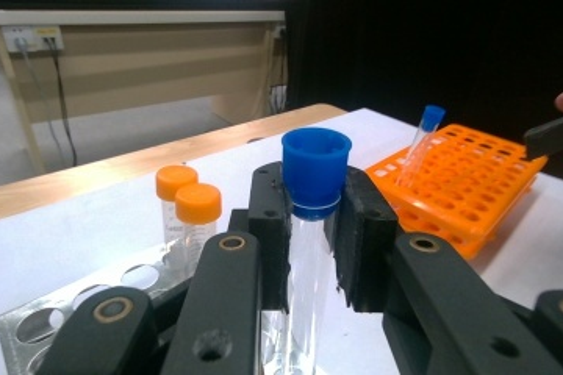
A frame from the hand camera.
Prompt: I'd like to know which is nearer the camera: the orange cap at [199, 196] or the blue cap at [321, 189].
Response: The blue cap

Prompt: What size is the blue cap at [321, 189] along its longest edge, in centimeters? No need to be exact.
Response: 3 centimeters

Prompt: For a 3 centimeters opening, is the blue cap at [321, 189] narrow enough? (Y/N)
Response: Y

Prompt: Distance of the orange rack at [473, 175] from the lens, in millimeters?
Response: 364 millimeters

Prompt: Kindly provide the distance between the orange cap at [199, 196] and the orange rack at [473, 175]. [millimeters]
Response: 327 millimeters

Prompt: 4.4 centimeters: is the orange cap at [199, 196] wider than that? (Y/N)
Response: N

